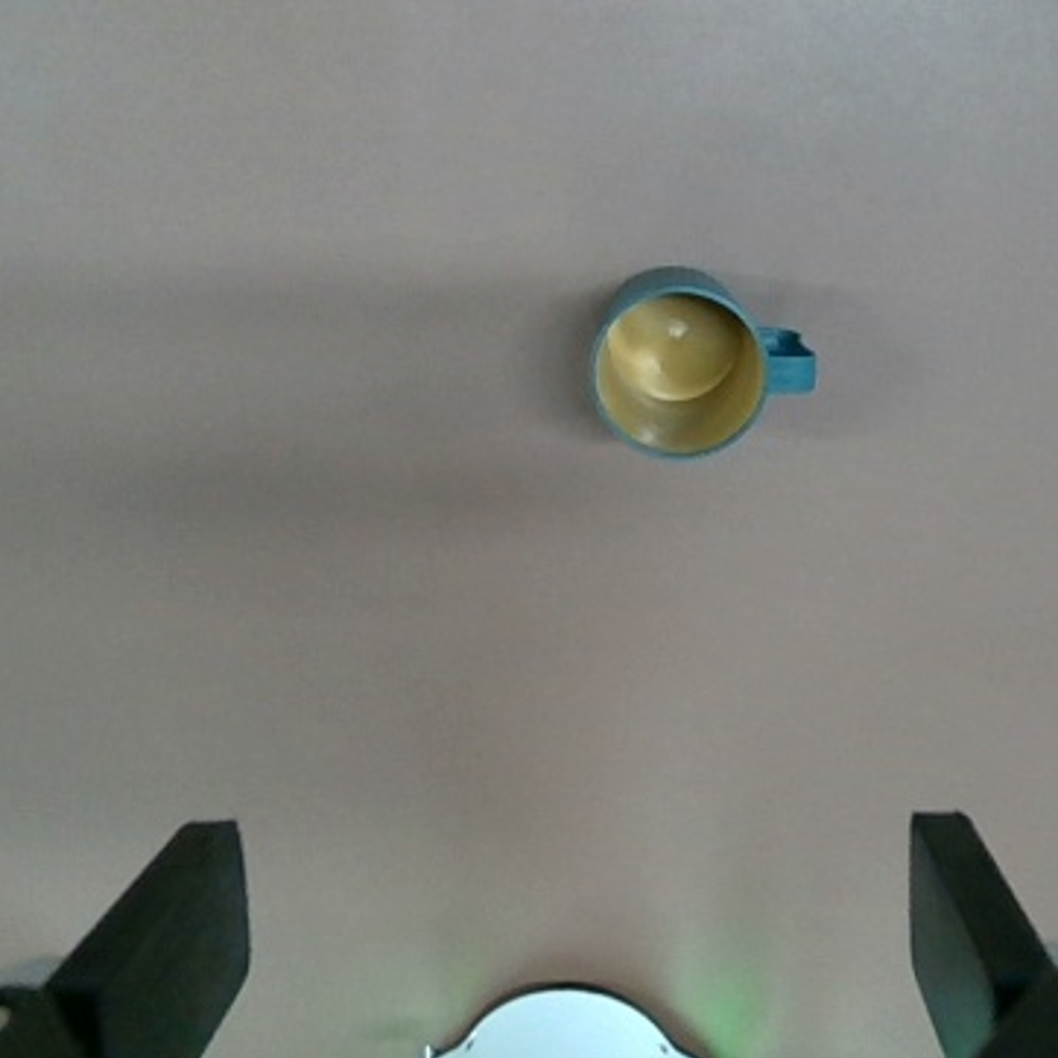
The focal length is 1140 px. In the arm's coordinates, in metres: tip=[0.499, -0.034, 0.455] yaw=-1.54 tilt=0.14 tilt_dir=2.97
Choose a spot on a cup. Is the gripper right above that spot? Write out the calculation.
Cup: at (688, 369)
Where the gripper would land: (646, 326)
Error right in the image ≈ 0.021 m
Error up in the image ≈ -0.023 m
Image right, in the arm's axes = (cos(yaw), sin(yaw)) = (cos(-1.54), sin(-1.54)) = (0.031, -1.000)
Image up, in the arm's axes = (-sin(yaw), cos(yaw)) = (1.000, 0.031)
Move = error right × image right + error up × image up = 0.021 × (0.031, -1.000) + (-0.023) × (1.000, 0.031) = (-0.022, -0.022) m
New position = tip + move = (0.499, -0.034) + (-0.022, -0.022) = (0.477, -0.056) m
Distance to move = √((-0.022)² + (-0.022)²) = 0.031 m
Lined up (within 0.02 m)? 0.031 ≥ 0.02, so no
